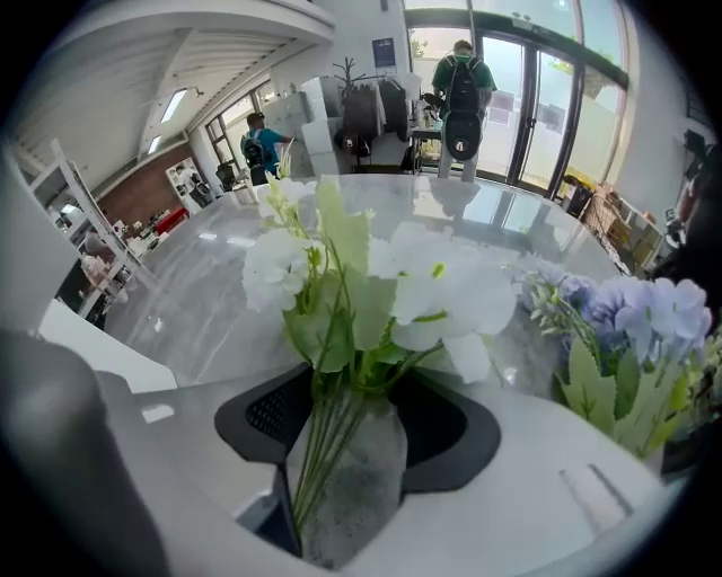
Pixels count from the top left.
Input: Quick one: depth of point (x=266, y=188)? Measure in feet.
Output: 1.5
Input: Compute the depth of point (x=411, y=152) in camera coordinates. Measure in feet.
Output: 6.6
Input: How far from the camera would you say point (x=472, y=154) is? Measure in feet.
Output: 3.7
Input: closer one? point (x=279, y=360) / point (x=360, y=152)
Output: point (x=279, y=360)
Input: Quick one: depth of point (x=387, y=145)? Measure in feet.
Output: 7.2
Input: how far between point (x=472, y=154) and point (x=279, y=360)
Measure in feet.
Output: 6.2
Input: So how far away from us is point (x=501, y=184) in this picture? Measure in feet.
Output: 6.8
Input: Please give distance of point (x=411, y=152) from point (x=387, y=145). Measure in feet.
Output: 1.5
